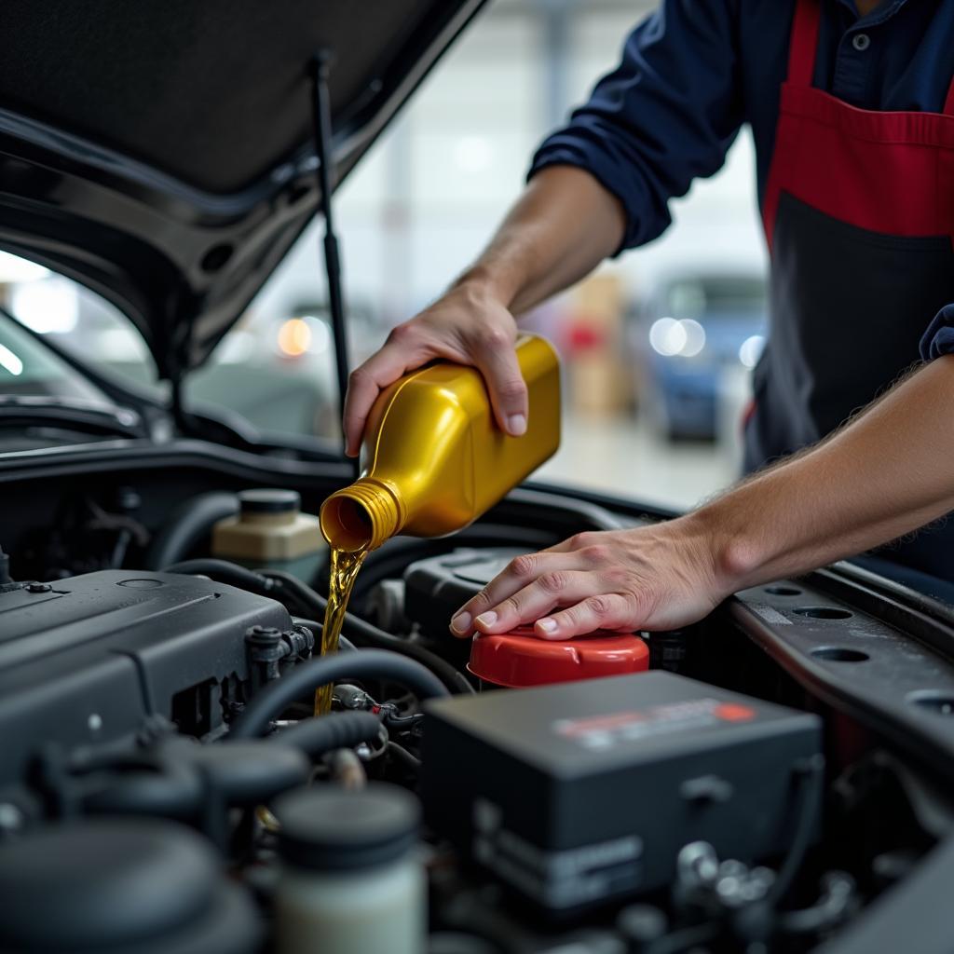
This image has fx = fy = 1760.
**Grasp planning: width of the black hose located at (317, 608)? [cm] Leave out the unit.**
2.4

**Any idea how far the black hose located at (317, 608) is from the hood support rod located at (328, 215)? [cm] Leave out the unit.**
43.1

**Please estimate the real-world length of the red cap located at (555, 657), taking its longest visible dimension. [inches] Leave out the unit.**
4.4

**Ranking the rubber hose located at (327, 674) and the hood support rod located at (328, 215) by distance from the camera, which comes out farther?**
hood support rod

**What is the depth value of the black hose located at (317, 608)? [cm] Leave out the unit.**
131.3

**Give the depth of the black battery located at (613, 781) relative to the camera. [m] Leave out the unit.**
0.850

